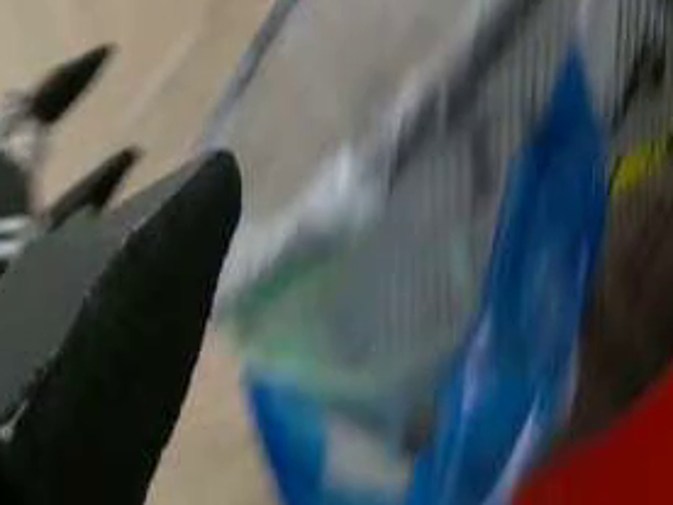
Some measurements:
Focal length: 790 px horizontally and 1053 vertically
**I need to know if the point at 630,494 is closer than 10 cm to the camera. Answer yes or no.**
no

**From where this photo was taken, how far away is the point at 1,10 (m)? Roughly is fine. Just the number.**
1.48

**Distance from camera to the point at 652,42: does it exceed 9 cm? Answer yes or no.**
yes

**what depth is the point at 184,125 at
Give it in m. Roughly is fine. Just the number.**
1.40

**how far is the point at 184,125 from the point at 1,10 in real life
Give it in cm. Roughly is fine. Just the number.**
37

